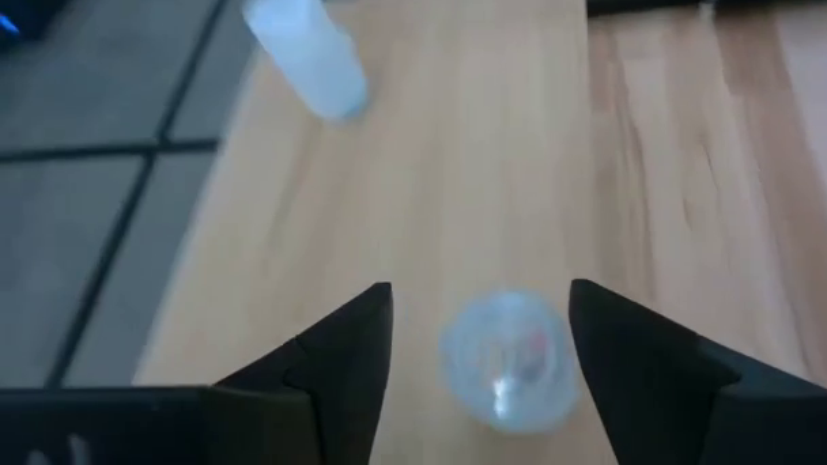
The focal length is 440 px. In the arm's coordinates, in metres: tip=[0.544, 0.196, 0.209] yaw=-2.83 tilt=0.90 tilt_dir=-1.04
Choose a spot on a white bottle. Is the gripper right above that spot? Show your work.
White bottle: pixel (306, 44)
Going straight down, the gripper lands at: (510, 355)
Gap right in the picture ≈ -0.071 m
Gap up in the picture ≈ 0.125 m
Picture right, in the arm's axes = (cos(yaw), sin(yaw)) = (cos(-2.83), sin(-2.83)) = (-0.952, -0.307)
Picture up, in the arm's axes = (-sin(yaw), cos(yaw)) = (0.307, -0.952)
Move = gap right × picture right + gap up × picture up = -0.071 × (-0.952, -0.307) + 0.125 × (0.307, -0.952) = (0.106, -0.097) m
New position = tip + move = (0.544, 0.196) + (0.106, -0.097) = (0.650, 0.099) m
Distance to move = √(0.106² + (-0.097)²) = 0.144 m
Lined up (within 0.02 m)? 0.144 ≥ 0.02, so no
